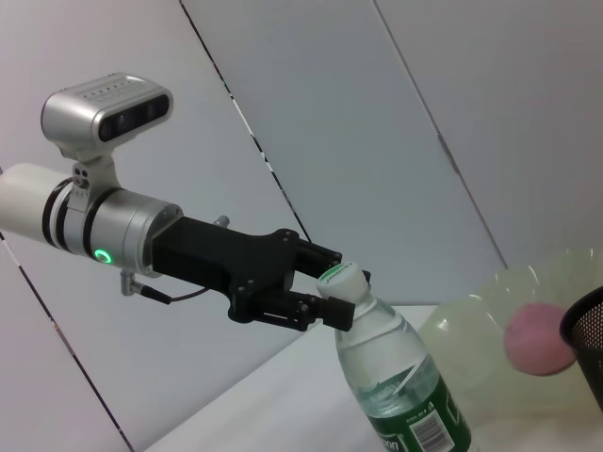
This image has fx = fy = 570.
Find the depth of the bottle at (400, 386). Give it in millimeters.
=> Around 372 millimeters
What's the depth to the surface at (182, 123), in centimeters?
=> Around 90.8 centimeters
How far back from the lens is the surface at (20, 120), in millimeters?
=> Around 811 millimeters
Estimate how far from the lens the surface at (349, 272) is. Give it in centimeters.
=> Around 37.8 centimeters
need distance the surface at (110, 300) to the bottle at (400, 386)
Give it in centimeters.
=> Around 58.1 centimeters
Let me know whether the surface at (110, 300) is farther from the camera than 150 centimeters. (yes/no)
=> No
